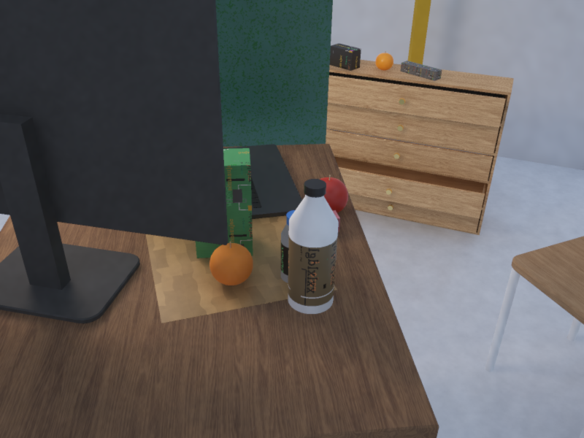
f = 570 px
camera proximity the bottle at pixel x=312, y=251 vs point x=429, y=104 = the bottle at pixel x=312, y=251
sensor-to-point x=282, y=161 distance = 125.9 cm
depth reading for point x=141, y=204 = 79.0 cm
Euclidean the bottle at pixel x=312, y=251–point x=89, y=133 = 33.6 cm
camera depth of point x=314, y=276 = 81.2 cm
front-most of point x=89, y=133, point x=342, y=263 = point x=89, y=133
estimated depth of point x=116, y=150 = 75.3 cm
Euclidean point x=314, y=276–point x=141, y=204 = 26.2 cm
